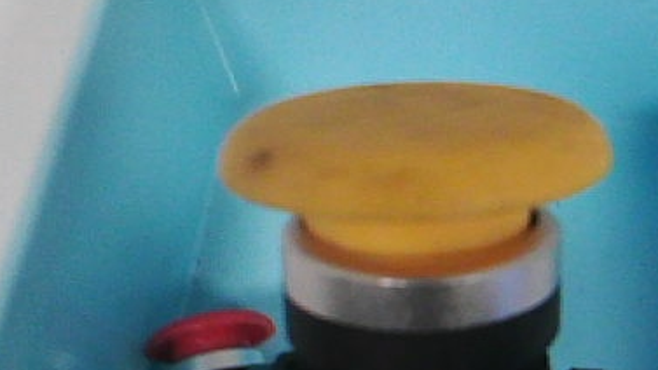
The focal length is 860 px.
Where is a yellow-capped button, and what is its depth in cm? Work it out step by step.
Pixel: (400, 168)
Opposite edges: (226, 180), (611, 158)
Apparent size = √((611 - 226)² + (180 - 158)²) = 386 px
Actual size ≈ 4.2 cm
Distance from the camera = focal length · actual size / apparent size = 860 · 4.2 / 386 = 9.4 cm
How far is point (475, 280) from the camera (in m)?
0.089
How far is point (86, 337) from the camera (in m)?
0.228
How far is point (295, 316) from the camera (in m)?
0.097
